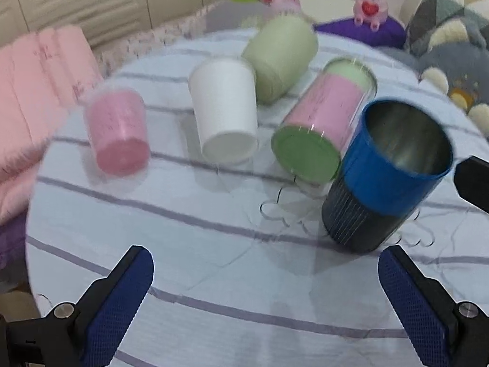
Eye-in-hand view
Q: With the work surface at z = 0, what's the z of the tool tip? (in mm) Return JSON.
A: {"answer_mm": 91}
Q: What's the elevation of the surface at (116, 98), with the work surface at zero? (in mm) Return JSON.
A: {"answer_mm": 58}
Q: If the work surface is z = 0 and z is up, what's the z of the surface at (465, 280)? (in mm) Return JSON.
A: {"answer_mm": 0}
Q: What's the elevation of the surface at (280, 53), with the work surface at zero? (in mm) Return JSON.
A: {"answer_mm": 57}
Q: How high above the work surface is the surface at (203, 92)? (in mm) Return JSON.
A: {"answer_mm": 53}
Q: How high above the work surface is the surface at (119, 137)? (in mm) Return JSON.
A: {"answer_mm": 46}
